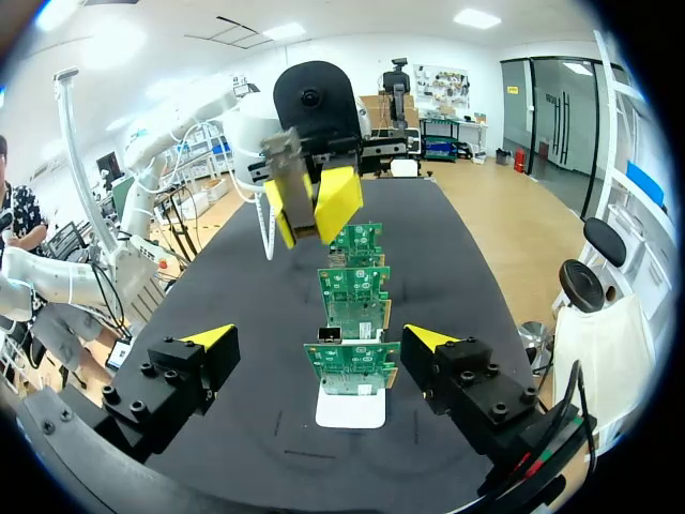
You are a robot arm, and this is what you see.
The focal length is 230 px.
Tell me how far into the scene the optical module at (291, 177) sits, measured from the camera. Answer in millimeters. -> Around 87 mm.
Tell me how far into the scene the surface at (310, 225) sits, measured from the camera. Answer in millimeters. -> Around 103 mm.
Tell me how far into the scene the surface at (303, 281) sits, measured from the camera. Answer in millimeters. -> Around 409 mm.
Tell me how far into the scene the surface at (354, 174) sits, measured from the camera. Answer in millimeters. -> Around 118 mm.
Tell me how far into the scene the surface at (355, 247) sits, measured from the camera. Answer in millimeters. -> Around 274 mm.
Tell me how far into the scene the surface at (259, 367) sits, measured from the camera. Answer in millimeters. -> Around 272 mm.
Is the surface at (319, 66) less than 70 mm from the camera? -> nope
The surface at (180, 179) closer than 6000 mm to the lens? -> yep
